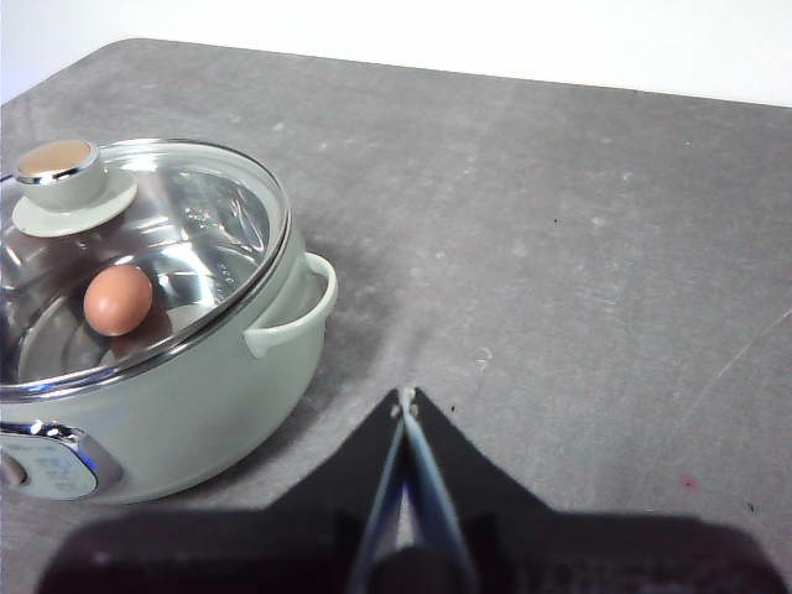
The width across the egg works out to 0.051 m.
